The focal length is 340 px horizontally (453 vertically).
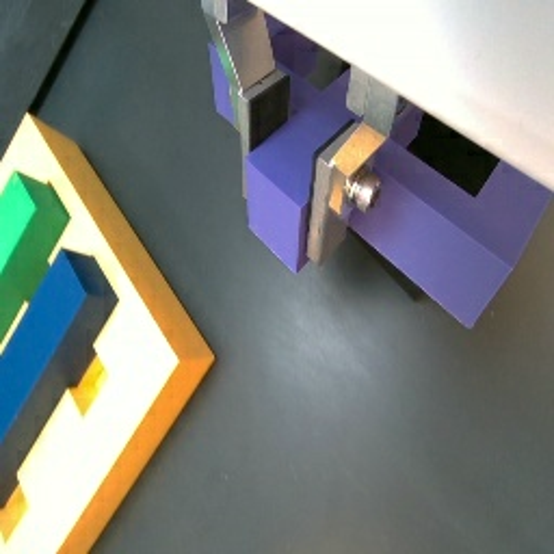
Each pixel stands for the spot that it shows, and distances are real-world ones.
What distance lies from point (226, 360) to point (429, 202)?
18.0cm

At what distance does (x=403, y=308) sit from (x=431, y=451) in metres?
0.070

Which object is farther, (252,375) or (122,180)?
(122,180)

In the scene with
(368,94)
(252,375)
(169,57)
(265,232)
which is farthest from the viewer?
(169,57)

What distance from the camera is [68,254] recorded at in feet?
0.755

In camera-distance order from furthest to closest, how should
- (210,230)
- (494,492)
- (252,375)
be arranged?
(210,230), (252,375), (494,492)

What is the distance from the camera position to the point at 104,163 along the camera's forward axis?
1.093 ft

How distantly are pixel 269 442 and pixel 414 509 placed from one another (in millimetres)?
101

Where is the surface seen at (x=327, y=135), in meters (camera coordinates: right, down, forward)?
(0.026, -0.049, 0.155)

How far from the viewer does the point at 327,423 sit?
0.238 m

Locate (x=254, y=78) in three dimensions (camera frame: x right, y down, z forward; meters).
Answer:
(-0.007, -0.062, 0.139)

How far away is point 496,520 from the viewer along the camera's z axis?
19.9 centimetres

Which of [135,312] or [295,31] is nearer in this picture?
[295,31]

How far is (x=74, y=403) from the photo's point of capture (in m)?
0.248

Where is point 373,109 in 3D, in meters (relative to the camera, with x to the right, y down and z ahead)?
(0.034, -0.042, 0.110)

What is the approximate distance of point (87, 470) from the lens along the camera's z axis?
23.7cm

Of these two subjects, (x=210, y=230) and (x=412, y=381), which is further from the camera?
(x=210, y=230)

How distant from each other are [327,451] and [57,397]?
0.199m

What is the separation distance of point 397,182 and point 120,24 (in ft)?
1.102

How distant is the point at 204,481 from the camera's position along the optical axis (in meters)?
0.265

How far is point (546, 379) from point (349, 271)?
12.5 cm

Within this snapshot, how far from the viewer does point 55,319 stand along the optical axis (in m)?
0.225

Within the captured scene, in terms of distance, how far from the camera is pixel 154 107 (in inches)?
12.56
